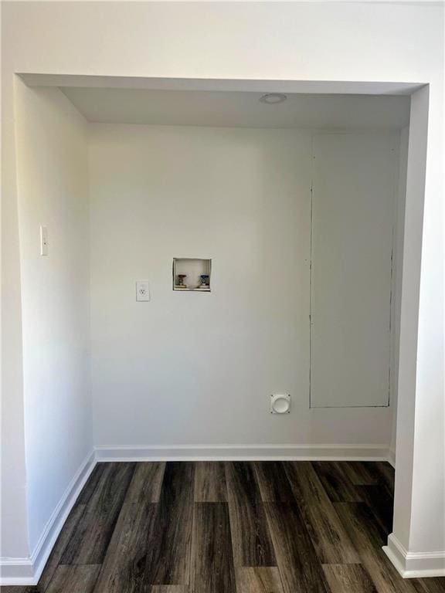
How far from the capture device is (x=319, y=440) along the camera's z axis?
2.77 meters

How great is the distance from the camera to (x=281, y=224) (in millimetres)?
2643

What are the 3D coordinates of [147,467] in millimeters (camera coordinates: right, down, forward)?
(-492, 1129, 2639)

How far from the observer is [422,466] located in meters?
1.76

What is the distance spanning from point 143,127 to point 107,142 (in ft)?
0.81

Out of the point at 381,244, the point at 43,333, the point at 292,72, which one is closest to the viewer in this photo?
the point at 292,72

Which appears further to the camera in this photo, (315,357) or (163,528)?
(315,357)

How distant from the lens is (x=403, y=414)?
183 cm

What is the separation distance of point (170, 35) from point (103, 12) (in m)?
0.26

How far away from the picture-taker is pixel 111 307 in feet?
8.68

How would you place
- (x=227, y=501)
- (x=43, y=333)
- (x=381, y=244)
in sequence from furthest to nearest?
(x=381, y=244)
(x=227, y=501)
(x=43, y=333)

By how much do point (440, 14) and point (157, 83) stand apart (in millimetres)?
1157

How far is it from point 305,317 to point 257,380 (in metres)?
0.53

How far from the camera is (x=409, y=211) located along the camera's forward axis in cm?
175

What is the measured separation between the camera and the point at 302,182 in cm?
263

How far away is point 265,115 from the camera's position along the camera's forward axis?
7.65 feet

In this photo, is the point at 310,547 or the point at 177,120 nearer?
the point at 310,547

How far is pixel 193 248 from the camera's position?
8.63 feet

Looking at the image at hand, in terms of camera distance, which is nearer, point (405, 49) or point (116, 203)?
point (405, 49)

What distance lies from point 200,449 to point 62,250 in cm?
159

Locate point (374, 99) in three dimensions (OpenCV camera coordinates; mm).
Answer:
(801, -1038, 2111)

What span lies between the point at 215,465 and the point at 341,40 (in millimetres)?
2461

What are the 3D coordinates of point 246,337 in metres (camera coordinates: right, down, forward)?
(0.16, 0.28, 2.69)
